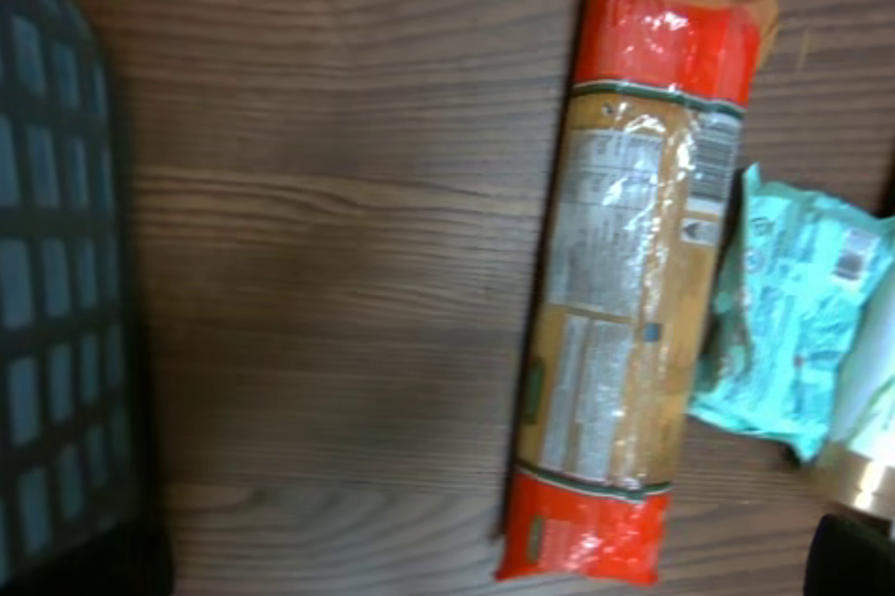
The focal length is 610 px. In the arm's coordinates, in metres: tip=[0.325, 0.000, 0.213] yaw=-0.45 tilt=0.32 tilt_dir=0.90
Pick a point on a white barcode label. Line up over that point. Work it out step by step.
White barcode label: pixel (717, 126)
Where the gripper would land: (446, 336)
Error right in the picture: about 0.119 m
Error up in the picture: about 0.101 m
Picture right, in the arm's axes = (cos(yaw), sin(yaw)) = (cos(-0.45), sin(-0.45)) = (0.900, -0.435)
Picture up, in the arm's axes = (-sin(yaw), cos(yaw)) = (0.435, 0.900)
Move = error right * picture right + error up * picture up = 0.119 * (0.900, -0.435) + 0.101 * (0.435, 0.900) = (0.151, 0.039) m
New position = tip + move = (0.325, 0.000) + (0.151, 0.039) = (0.476, 0.039) m
Length of the move = sqrt(0.151^2 + 0.039^2) = 0.156 m
Lined up before the move (within 0.02 m)? 0.156 >= 0.02, so no
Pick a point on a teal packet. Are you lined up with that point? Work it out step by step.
Teal packet: pixel (813, 249)
Where the gripper would land: (446, 336)
Error right in the picture: about 0.174 m
Error up in the picture: about 0.047 m
Picture right, in the arm's axes = (cos(yaw), sin(yaw)) = (cos(-0.45), sin(-0.45)) = (0.900, -0.435)
Picture up, in the arm's axes = (-sin(yaw), cos(yaw)) = (0.435, 0.900)
Move = error right * picture right + error up * picture up = 0.174 * (0.900, -0.435) + 0.047 * (0.435, 0.900) = (0.177, -0.033) m
New position = tip + move = (0.325, 0.000) + (0.177, -0.033) = (0.502, -0.033) m
Length of the move = sqrt(0.177^2 + (-0.033)^2) = 0.180 m
Lined up (within 0.02 m)? 0.180 >= 0.02, so no
